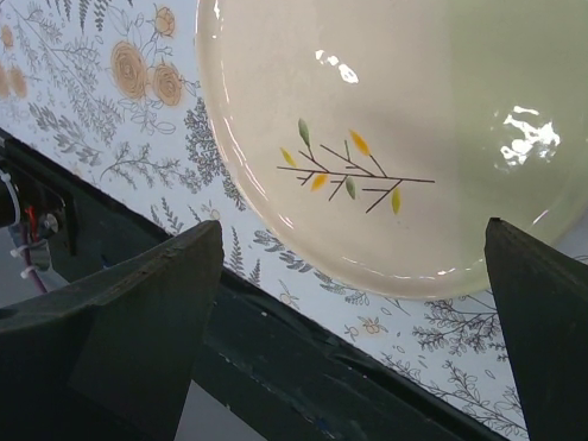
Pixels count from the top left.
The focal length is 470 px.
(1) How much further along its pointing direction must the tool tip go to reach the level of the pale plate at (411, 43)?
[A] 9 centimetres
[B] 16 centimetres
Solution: [A] 9 centimetres
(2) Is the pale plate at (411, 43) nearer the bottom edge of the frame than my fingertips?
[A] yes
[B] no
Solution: [B] no
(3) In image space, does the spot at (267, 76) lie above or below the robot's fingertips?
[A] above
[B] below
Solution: [A] above
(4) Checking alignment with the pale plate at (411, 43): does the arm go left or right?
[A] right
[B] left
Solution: [A] right
